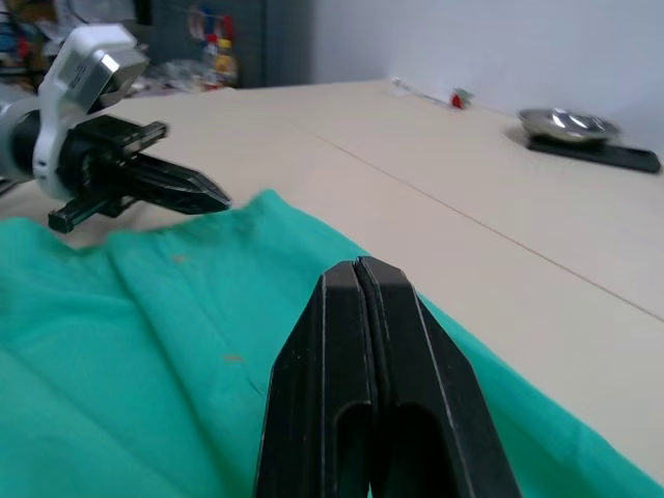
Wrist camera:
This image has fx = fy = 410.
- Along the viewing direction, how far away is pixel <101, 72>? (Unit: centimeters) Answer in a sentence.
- The z-distance from the camera to pixel <101, 72> is 23 cm.
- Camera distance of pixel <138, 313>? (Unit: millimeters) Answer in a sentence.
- From the lens, pixel <138, 313> is about 233 mm away.
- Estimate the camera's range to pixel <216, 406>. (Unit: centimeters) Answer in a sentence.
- The camera is separated from pixel <216, 406> by 18 cm.
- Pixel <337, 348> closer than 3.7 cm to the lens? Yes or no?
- no
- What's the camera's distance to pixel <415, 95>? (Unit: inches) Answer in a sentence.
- The camera is separated from pixel <415, 95> by 33 in.
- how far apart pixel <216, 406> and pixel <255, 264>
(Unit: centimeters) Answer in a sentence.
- A straight line from pixel <216, 406> to pixel <255, 264> would be 11 cm long.
